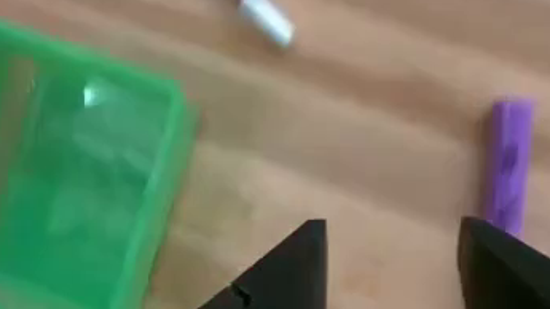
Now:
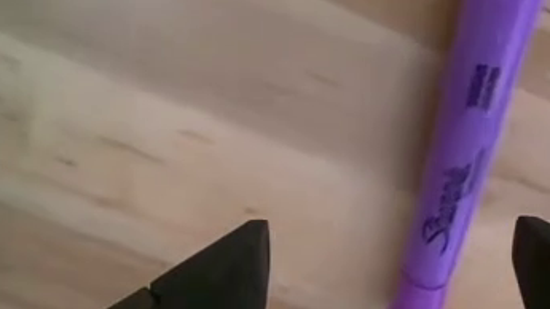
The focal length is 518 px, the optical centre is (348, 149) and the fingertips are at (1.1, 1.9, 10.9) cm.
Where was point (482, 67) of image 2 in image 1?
[506, 152]
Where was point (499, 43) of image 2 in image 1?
[514, 137]
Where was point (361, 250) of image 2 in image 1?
[452, 291]
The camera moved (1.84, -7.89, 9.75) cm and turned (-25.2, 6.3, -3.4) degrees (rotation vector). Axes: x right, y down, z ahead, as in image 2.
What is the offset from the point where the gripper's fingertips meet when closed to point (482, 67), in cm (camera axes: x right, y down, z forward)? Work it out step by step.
Match in image 1: (506, 152)
Lens distortion: small
Without the rotation = (506, 152) rotated by (25.2, -6.3, 3.4) degrees = (463, -79)
Shift in y = -79 - 67 = -146 px
Pixels from centre = -79 - 149 = -228 px
Depth = (focal length · move down - pixels from centre · move ahead) / shift = (518 · (-7.89) - (-228) · 9.75) / (-146) = (-4087.02 - (-2223)) / (-146) = -1864.02 / (-146) = 12.8 cm
Right of the camera = (x - centre x) · depth / focal length = (482 - 348) · 12.8 / 518 = 3.3 cm
Down from the camera = (y - centre y) · depth / focal length = (67 - 149) · 12.8 / 518 = -2.0 cm
From the fingertips = (right, down, depth) - fingertips = (3.3, -2.0, 12.8) - (1.1, 1.9, 10.9) = (2.2, -3.9, 1.9) cm
Between the fingers? no
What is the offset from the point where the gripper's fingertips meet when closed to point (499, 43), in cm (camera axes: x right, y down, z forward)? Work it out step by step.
Match in image 1: (514, 137)
Lens distortion: small
Without the rotation = (514, 137) rotated by (25.2, -6.3, 3.4) degrees = (475, -96)
Shift in y = -96 - 43 = -139 px
Pixels from centre = -96 - 149 = -245 px
Depth = (focal length · move down - pixels from centre · move ahead) / shift = (518 · (-7.89) - (-245) · 9.75) / (-139) = (-4087.02 - (-2388.75)) / (-139) = -1698.27 / (-139) = 12.2 cm
Right of the camera = (x - centre x) · depth / focal length = (499 - 348) · 12.2 / 518 = 3.6 cm
Down from the camera = (y - centre y) · depth / focal length = (43 - 149) · 12.2 / 518 = -2.5 cm
From the fingertips = (right, down, depth) - fingertips = (3.6, -2.5, 12.2) - (1.1, 1.9, 10.9) = (2.5, -4.4, 1.3) cm
Between the fingers? no
